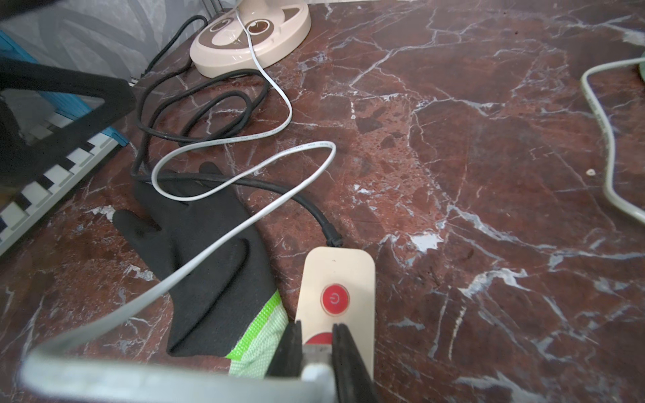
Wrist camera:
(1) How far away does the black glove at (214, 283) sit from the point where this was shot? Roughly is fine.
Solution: 17 centimeters.
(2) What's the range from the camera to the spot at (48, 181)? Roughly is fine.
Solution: 30 centimeters.
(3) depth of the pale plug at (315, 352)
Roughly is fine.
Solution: 8 centimeters.
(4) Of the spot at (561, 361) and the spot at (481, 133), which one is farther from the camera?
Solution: The spot at (481, 133).
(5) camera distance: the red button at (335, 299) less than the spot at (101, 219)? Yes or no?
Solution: Yes.
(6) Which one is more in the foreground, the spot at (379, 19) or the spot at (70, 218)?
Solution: The spot at (70, 218).
